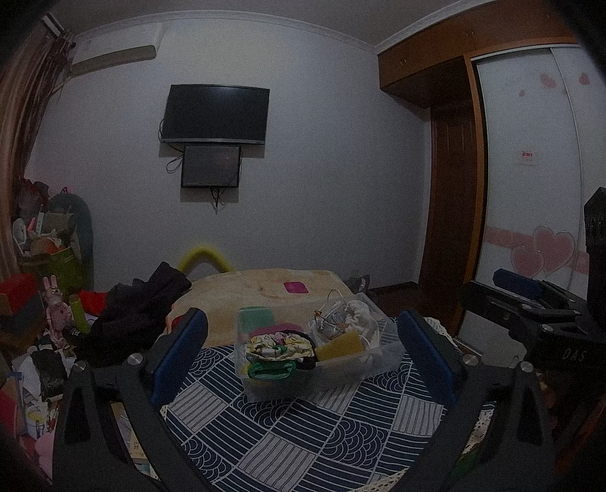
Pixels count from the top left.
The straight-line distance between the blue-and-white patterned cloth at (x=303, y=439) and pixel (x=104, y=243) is 1.79 meters.
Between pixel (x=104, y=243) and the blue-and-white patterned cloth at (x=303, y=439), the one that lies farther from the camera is pixel (x=104, y=243).
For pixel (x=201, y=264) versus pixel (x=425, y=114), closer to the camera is pixel (x=201, y=264).
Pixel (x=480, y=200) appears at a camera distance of 1.06 meters.
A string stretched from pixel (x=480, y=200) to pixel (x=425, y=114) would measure 1.54 meters.
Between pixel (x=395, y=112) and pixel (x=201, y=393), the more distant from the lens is pixel (x=395, y=112).
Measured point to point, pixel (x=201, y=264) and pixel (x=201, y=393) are 1.41 meters apart.
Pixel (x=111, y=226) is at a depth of 1.25 meters.
